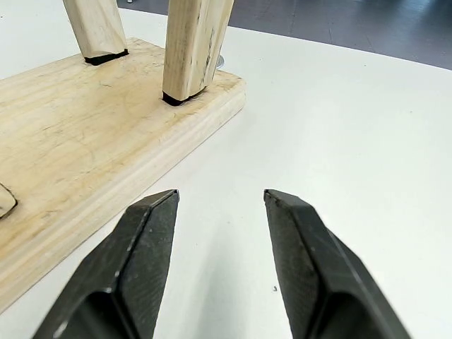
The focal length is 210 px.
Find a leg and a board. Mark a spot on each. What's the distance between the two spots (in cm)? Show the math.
Leg: at (196, 21), depth ≈ 13.1 cm
Board: at (90, 133), depth ≈ 14.1 cm
Offset in the image plane ≈ 9.7 cm
Depth offset = 14.1 − 13.1 = 1.0 cm
Straight-line distance = √(offset in the image plane² + depth offset²) = √(9.7² + 1.0²) = 9.8 cm
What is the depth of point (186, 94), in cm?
15.9
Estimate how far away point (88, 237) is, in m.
0.122
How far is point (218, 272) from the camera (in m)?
0.114
